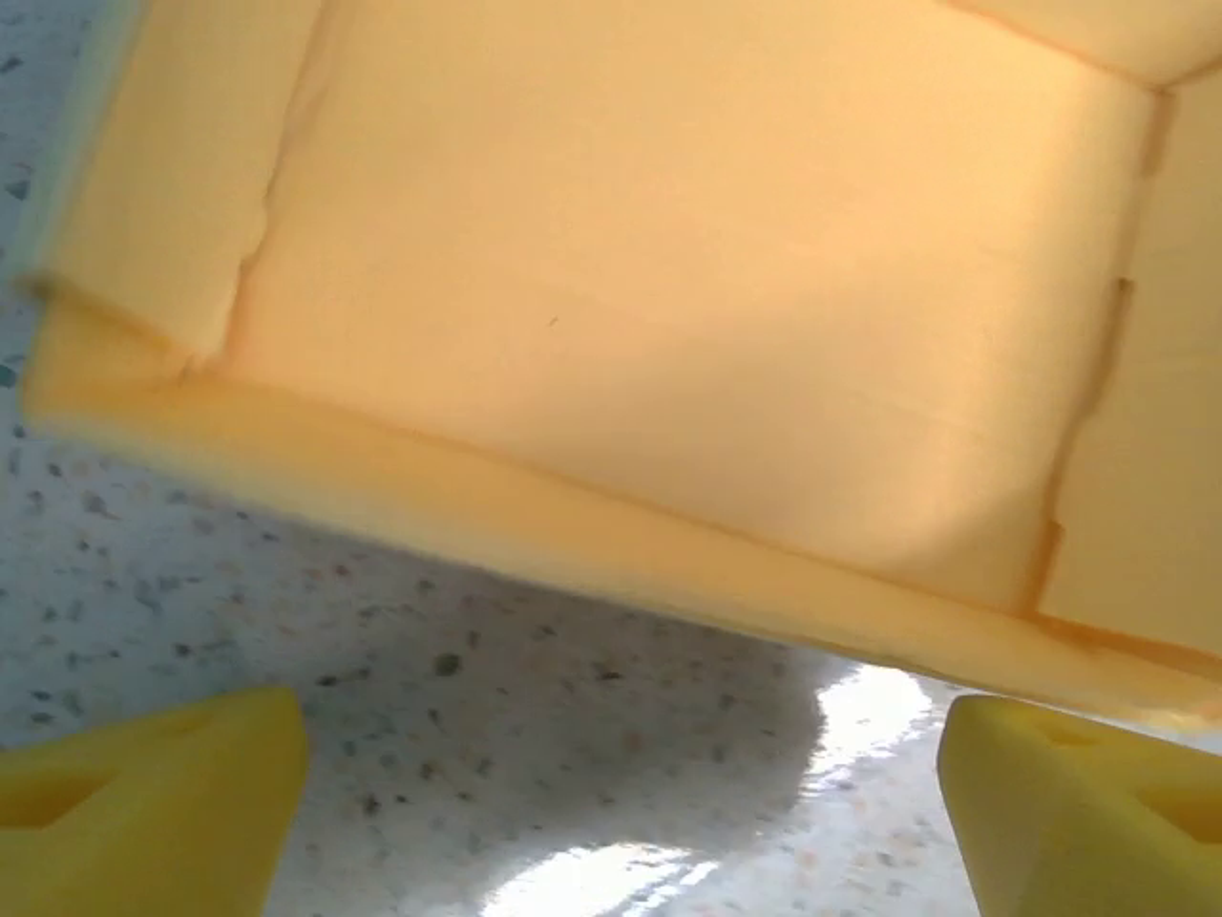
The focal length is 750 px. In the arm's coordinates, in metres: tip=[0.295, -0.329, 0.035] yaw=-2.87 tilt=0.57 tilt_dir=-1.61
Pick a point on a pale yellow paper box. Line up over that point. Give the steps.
Pale yellow paper box: at (791, 319)
Spot straight below the gripper: (593, 689)
Gap right in the image ~ 0.032 m
Gap up in the image ~ 0.059 m
Image right, in the arm's axes = (cos(yaw), sin(yaw)) = (cos(-2.87), sin(-2.87)) = (-0.963, -0.268)
Image up, in the arm's axes = (-sin(yaw), cos(yaw)) = (0.268, -0.963)
Move = gap right * image right + gap up * image up = 0.032 * (-0.963, -0.268) + 0.059 * (0.268, -0.963) = (-0.015, -0.065) m
Target = tip + move = (0.295, -0.329) + (-0.015, -0.065) = (0.280, -0.394) m
Distance to move = sqrt((-0.015)**2 + (-0.065)**2) = 0.067 m
Lined up before moving (within 0.02 m)? 0.067 >= 0.02, so no
